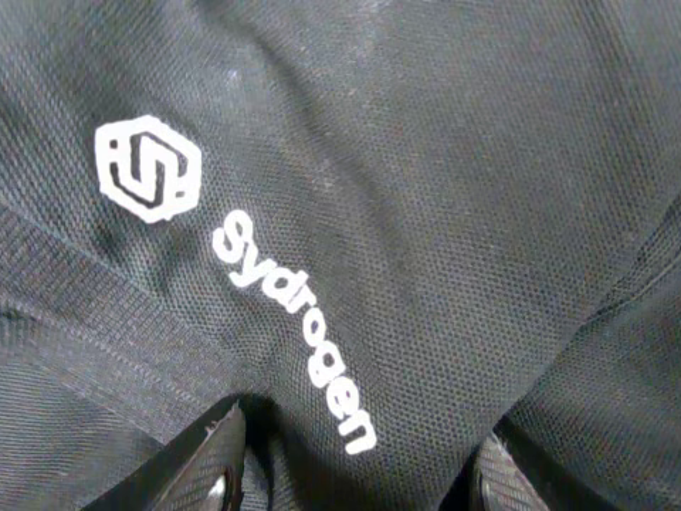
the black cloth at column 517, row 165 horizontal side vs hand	right
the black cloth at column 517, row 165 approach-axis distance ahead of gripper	1.1cm
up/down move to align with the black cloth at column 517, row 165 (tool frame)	up: 5.1cm
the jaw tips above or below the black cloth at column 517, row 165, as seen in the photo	below
